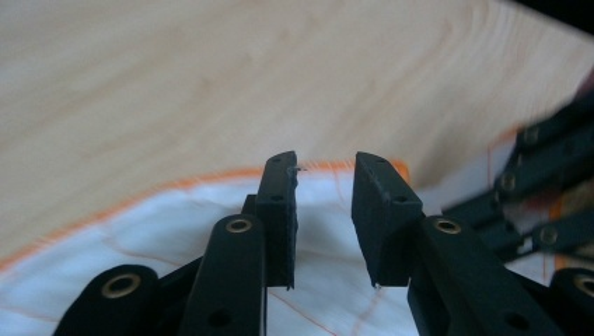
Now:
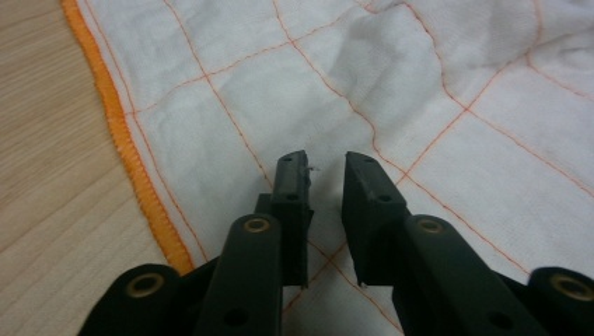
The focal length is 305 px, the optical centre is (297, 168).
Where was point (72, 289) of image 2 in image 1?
out of view
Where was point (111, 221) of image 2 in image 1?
out of view
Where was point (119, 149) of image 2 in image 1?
out of view
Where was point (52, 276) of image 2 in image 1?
out of view
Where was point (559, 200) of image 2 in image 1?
out of view
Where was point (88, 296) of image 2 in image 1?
out of view
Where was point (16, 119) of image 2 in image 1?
out of view
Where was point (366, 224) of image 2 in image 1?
on the gripper
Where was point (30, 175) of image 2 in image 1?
out of view
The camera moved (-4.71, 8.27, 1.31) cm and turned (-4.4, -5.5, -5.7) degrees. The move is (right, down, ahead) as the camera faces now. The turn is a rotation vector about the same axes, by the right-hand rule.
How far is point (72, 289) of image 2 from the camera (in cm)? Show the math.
Same point in image 1: out of view, so can't triangulate
Depth ≈ 9.8 cm
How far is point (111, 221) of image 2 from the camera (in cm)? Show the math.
Same point in image 1: out of view, so can't triangulate
Depth ≈ 10.8 cm
